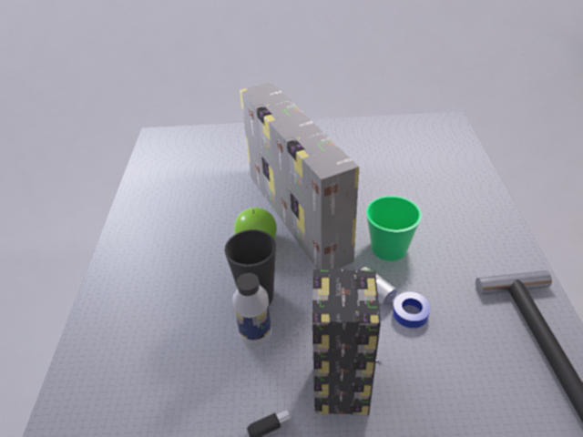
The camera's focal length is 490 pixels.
For this image, is the camera closer to the cup at pixel <393, 219> or not, when compared with the plug at pixel <268, 424>? Write 1 for yes and 0 for no.
Answer: 0
Depth estimate for the bottle at pixel <251, 310>, please. Give it in centimetres. Tell me briefly.
Answer: It's 66.5 cm away.
How far off is the spot at pixel <265, 174> from whoever took this picture, in centimetres? Tell me briefly.
Answer: Around 91.8 cm.
Is it the spot at pixel <240, 153> or the spot at pixel <582, 332> that's closer to the camera? Tell me briefly.
Answer: The spot at pixel <582, 332> is closer to the camera.
How far from the camera would you say the spot at pixel <257, 247> is, in centimetres? Tell me briefly.
Answer: 75.6 cm, roughly.
What's the straight distance from the plug at pixel <268, 424> over to the cup at pixel <393, 219>, in centimetres? Tell me briefly.
Answer: approx 40.6 cm
